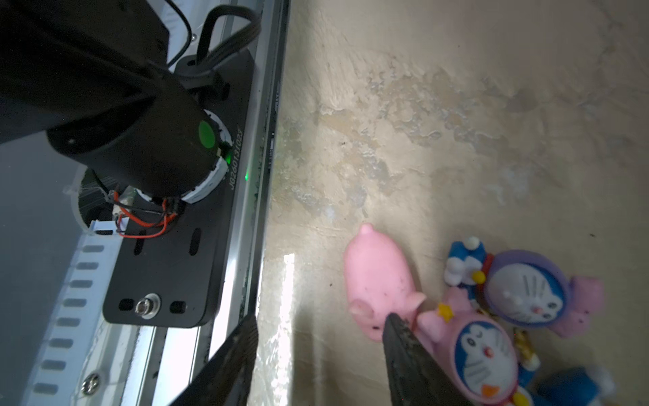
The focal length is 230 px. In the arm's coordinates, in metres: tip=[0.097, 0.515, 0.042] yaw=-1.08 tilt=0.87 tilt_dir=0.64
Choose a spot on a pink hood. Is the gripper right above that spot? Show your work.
Pink hood: pixel (485, 354)
Where the gripper would land: (328, 323)
Offset right in the picture ~ 0.062 m
Offset up in the picture ~ -0.007 m
Picture right, in the arm's axes = (cos(yaw), sin(yaw)) = (cos(-1.08), sin(-1.08)) = (0.471, -0.882)
Picture up, in the arm's axes = (-sin(yaw), cos(yaw)) = (0.882, 0.471)
Move = offset right * picture right + offset up * picture up = 0.062 * (0.471, -0.882) + (-0.007) * (0.882, 0.471) = (0.023, -0.058) m
New position = tip + move = (0.097, 0.515) + (0.023, -0.058) = (0.120, 0.457) m
Distance to move = sqrt(0.023**2 + (-0.058)**2) = 0.062 m
Lined up (within 0.02 m)? 0.062 >= 0.02, so no
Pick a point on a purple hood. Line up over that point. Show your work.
Purple hood: pixel (526, 287)
Where the gripper would land: (328, 323)
Offset right in the picture ~ 0.081 m
Offset up in the picture ~ 0.014 m
Picture right, in the arm's axes = (cos(yaw), sin(yaw)) = (cos(-1.08), sin(-1.08)) = (0.471, -0.882)
Picture up, in the arm's axes = (-sin(yaw), cos(yaw)) = (0.882, 0.471)
Move = offset right * picture right + offset up * picture up = 0.081 * (0.471, -0.882) + 0.014 * (0.882, 0.471) = (0.050, -0.065) m
New position = tip + move = (0.097, 0.515) + (0.050, -0.065) = (0.147, 0.450) m
Distance to move = sqrt(0.050**2 + (-0.065)**2) = 0.082 m
Lined up to begin with (within 0.02 m)? 0.082 >= 0.02, so no
